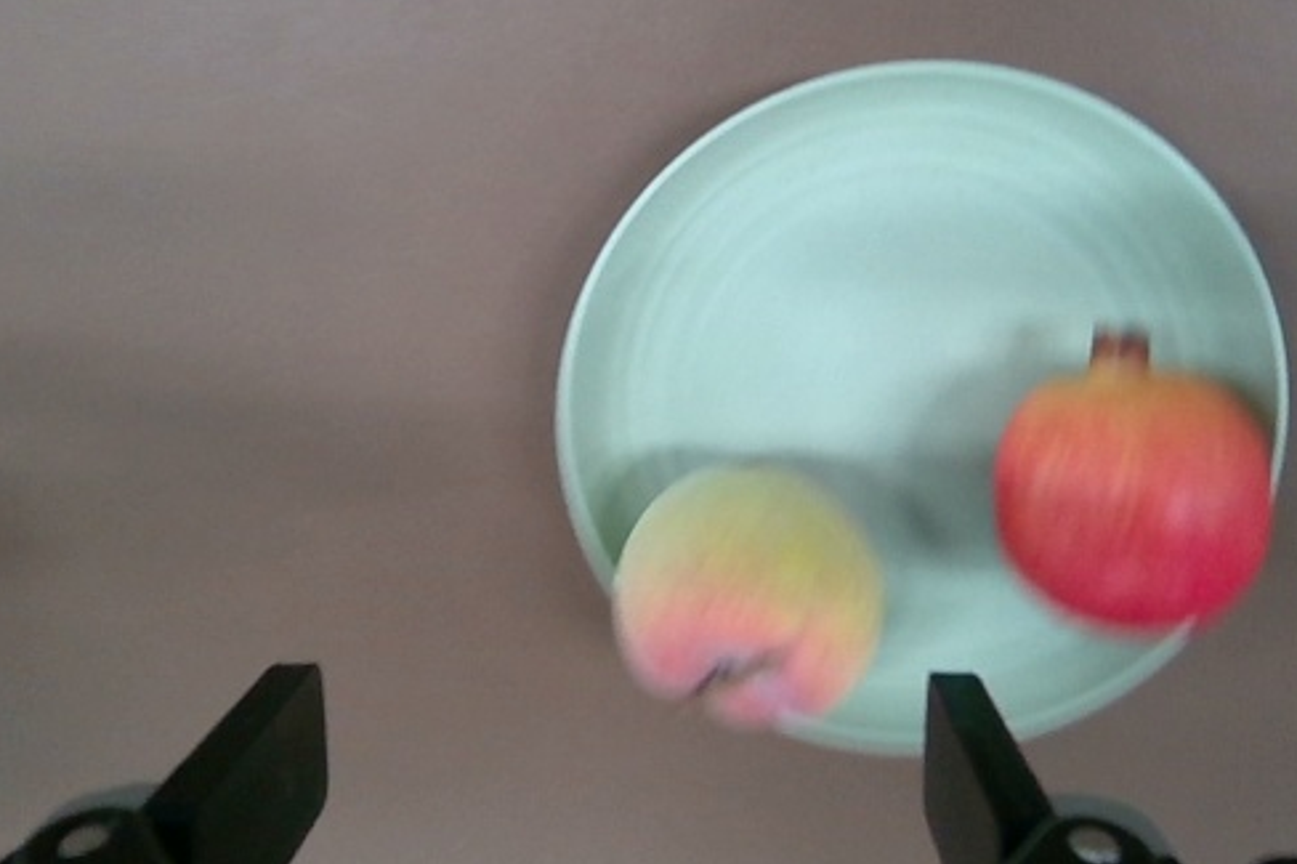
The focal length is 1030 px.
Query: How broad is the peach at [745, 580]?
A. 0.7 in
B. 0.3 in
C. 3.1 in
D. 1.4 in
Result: C.
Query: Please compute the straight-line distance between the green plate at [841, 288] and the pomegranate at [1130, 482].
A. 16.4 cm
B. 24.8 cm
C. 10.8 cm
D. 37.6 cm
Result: C.
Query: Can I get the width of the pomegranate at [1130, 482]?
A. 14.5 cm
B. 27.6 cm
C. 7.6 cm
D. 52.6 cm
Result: C.
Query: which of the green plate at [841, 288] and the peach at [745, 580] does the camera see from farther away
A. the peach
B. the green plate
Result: B.
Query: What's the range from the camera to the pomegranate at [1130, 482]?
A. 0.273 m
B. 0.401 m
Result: A.
